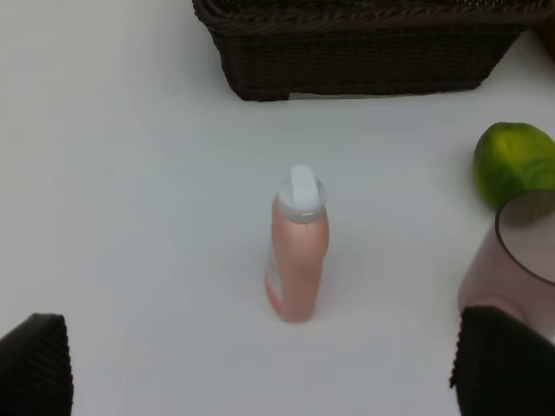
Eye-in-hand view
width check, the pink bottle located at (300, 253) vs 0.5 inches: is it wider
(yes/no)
Yes.

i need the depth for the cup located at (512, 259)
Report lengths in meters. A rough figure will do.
Estimated at 0.33 meters.

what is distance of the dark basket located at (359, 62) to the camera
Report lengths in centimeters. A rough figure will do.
It's about 50 centimeters away.

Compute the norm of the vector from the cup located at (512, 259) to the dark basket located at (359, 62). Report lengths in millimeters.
The distance is about 226 millimeters.

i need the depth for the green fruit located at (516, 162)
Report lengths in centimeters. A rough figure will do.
About 43 centimeters.

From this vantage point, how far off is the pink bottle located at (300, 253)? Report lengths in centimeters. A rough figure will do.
About 34 centimeters from the camera.

